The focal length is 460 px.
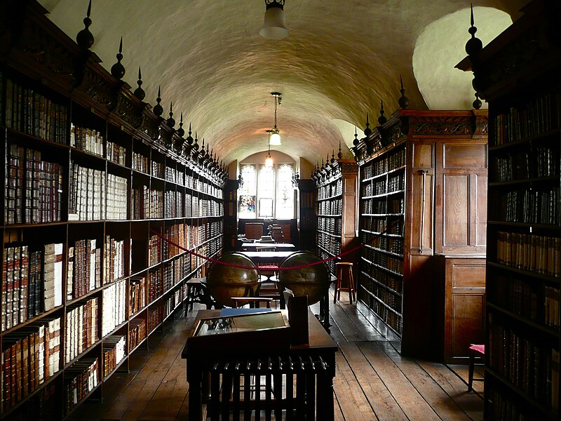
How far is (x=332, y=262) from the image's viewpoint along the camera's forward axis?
1179cm

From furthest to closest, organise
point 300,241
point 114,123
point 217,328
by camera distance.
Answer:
1. point 300,241
2. point 114,123
3. point 217,328

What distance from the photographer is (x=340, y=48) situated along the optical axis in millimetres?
6234

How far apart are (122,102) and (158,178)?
1.63 metres

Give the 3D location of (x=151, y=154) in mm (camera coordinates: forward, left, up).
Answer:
(5707, 1605, 704)

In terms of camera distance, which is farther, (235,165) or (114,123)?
(235,165)

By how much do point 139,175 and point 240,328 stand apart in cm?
309

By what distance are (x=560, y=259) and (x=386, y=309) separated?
383 centimetres

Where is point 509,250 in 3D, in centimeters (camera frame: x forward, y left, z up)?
(321, -161, -28)

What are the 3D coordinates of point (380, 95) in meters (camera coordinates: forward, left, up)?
(6.77, -1.48, 1.71)

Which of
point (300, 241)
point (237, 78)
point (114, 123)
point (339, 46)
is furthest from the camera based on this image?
point (300, 241)

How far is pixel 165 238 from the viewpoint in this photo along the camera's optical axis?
5895 mm

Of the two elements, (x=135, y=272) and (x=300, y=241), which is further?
(x=300, y=241)

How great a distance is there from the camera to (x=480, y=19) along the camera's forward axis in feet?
15.0

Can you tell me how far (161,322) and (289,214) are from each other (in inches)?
491

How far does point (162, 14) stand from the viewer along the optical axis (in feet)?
15.3

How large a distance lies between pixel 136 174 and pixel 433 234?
3395 millimetres

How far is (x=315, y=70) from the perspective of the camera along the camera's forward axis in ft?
25.0

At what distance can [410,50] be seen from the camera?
17.1ft

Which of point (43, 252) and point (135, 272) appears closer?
point (43, 252)

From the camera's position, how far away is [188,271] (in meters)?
8.09

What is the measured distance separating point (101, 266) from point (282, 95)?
6800mm

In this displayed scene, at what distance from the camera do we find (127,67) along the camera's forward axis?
4961 millimetres
